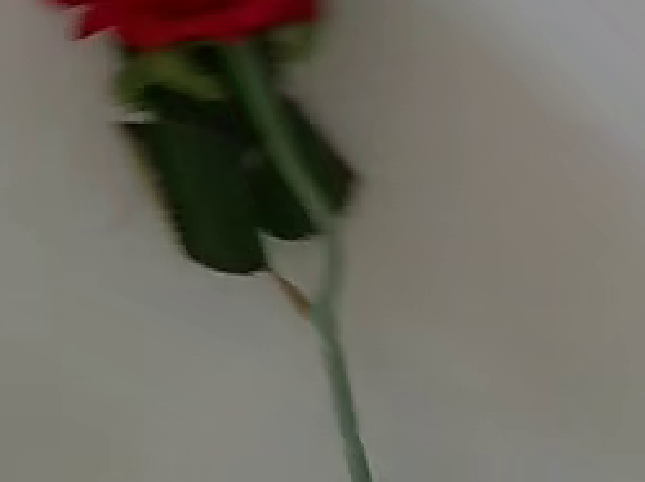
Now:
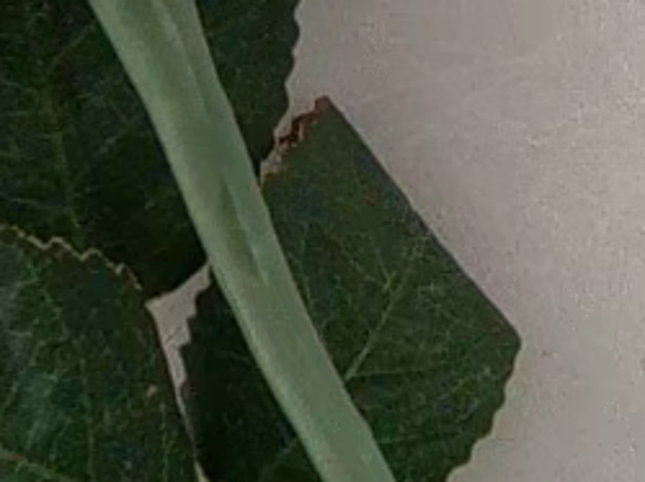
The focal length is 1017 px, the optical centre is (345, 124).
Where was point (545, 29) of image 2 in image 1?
[370, 69]
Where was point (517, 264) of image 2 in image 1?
[363, 152]
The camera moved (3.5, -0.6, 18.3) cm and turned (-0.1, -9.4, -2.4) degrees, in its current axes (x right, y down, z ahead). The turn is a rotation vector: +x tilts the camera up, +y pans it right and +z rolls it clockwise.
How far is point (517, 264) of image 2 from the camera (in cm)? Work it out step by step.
Match in image 1: (363, 152)
Lens distortion: small
Without the rotation = (363, 152) rotated by (0.1, 9.4, 2.4) degrees = (531, 155)
Disparity in y = 155 - 264 = -109 px
Pixels from centre = 155 - 124 = 31 px
Depth = (focal length * move down - pixels from centre * move ahead) / disparity = (1017 * (-0.6) - 31 * 18.3) / (-109) = (-610.2 - 567.3) / (-109) = -1177.5 / (-109) = 10.8 cm
